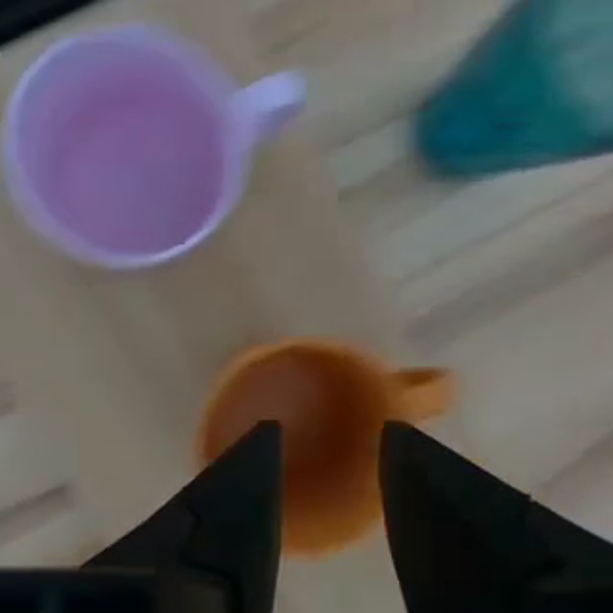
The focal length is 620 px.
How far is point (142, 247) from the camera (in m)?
0.311
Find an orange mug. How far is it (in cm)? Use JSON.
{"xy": [304, 382], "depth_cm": 26.6}
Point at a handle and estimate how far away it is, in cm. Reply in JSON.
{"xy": [266, 104], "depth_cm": 24.6}
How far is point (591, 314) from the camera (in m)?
0.413
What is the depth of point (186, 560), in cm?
6.0
